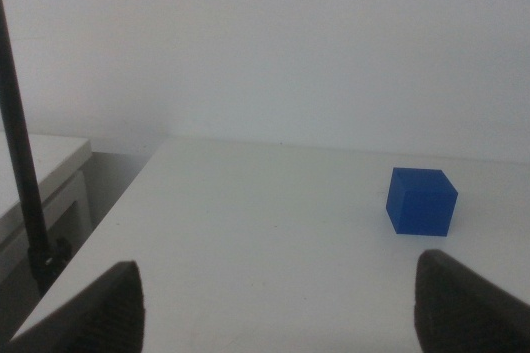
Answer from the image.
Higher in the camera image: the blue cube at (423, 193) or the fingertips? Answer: the blue cube at (423, 193)
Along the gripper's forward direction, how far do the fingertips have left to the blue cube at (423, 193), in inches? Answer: 11.9in
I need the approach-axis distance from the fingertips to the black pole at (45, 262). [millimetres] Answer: 321mm
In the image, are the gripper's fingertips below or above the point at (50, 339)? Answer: above
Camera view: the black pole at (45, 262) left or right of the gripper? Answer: left
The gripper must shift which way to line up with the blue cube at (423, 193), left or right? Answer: right
